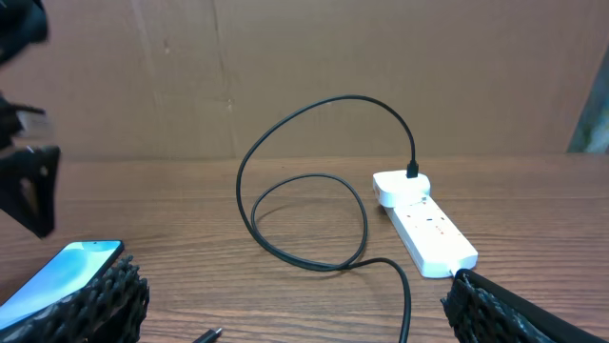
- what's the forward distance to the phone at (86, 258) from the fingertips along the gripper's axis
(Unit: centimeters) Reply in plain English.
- The axial distance from the jaws to the phone at (86, 258) is 21.8 centimeters.
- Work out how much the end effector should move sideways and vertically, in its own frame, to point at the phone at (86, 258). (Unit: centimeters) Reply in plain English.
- The in-plane displacement from the gripper axis to the phone at (86, 258) amounts to 26.2 centimeters left and 17.9 centimeters down.
